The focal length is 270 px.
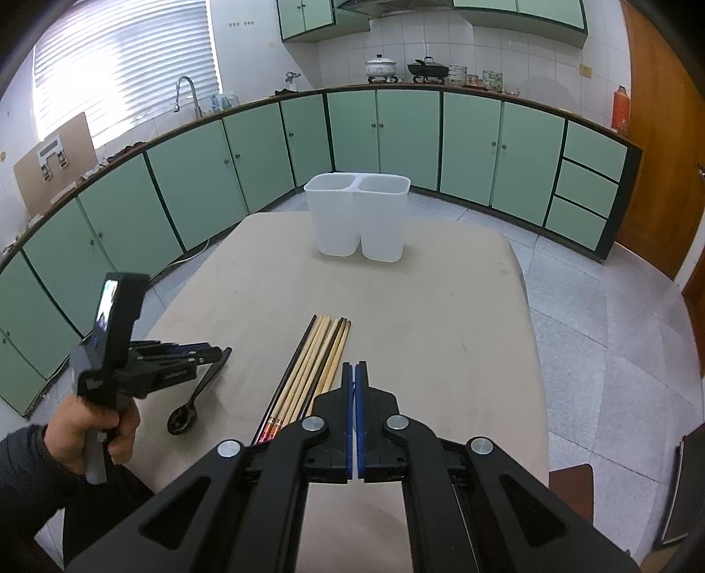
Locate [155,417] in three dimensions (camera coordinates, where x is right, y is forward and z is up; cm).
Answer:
(-25.2, 25.3, -15.1)

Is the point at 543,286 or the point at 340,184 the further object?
the point at 543,286

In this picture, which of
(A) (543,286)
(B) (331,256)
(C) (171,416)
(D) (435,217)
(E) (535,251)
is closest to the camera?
(C) (171,416)

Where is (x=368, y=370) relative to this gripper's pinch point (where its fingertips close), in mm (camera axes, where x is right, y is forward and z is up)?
(16, 164, -42)

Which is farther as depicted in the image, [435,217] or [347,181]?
[435,217]

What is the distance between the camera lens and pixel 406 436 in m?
0.073

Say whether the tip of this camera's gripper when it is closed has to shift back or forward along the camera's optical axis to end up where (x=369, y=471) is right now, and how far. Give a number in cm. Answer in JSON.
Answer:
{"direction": "back", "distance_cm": 6.3}

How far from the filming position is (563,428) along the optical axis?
1.954 feet

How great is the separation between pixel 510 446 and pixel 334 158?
2.246 meters

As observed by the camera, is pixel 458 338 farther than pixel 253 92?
No

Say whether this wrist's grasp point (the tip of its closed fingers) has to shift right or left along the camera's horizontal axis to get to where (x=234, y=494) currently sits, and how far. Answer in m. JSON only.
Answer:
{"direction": "left", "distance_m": 0.034}

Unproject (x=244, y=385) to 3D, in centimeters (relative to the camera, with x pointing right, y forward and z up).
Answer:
(-12.6, 28.8, -10.1)

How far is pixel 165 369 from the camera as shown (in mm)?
179

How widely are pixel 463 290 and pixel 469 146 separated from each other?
4.546ft

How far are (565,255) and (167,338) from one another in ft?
5.778

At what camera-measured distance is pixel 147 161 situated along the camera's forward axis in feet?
3.165

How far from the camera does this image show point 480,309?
0.338m

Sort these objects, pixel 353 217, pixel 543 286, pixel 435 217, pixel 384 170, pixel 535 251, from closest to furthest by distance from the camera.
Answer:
1. pixel 353 217
2. pixel 543 286
3. pixel 535 251
4. pixel 435 217
5. pixel 384 170

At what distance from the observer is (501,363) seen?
0.278 meters

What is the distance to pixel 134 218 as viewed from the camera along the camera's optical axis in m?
1.046

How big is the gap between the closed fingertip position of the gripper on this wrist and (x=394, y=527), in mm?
172

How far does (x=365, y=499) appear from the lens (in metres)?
0.194

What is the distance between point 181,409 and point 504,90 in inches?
78.86

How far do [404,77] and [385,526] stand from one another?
2.369 m

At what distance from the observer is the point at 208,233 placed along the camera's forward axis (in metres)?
1.469

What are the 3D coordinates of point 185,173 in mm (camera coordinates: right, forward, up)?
(-926, 1170, 701)

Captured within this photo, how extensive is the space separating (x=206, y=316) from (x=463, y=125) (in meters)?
1.588
